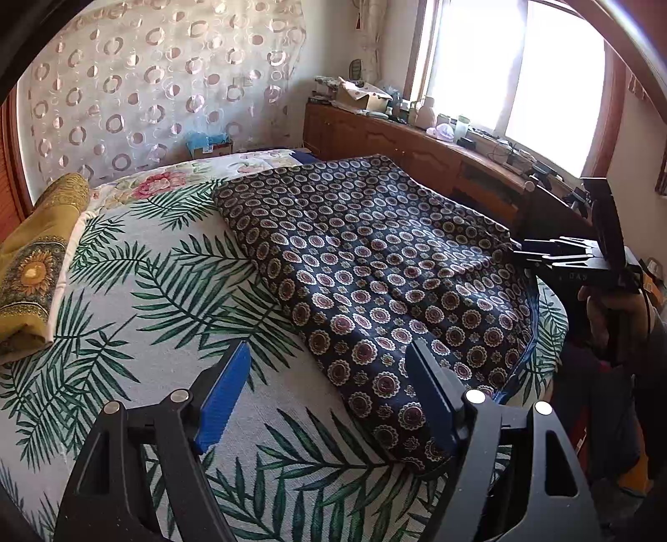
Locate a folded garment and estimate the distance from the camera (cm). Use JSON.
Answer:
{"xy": [375, 267], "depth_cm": 21.3}

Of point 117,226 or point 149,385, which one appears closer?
point 149,385

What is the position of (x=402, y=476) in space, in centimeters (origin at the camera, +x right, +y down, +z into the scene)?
(4.4, 11.3, 11.3)

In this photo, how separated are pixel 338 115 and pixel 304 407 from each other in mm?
1945

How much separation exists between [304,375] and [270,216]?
5.94 inches

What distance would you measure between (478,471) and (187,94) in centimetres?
209.8

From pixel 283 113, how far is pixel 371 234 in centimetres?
205.8

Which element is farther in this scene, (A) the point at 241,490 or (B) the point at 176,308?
(B) the point at 176,308

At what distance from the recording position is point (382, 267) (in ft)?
0.700

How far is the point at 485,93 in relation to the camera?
1.106 m

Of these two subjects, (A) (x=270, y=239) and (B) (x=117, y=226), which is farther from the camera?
(B) (x=117, y=226)

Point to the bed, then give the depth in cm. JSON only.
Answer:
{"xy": [125, 292], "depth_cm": 17.4}

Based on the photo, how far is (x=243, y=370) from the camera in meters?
0.103

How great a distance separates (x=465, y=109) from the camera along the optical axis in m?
1.285

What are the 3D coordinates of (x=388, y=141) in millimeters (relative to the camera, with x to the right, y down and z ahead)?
(366, -838, 1370)

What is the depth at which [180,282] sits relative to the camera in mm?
194

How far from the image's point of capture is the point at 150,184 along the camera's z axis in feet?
2.931

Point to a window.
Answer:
(513, 71)

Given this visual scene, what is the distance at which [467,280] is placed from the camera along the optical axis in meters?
0.200

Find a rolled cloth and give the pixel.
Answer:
(38, 267)

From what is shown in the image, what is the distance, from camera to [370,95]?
1.384m
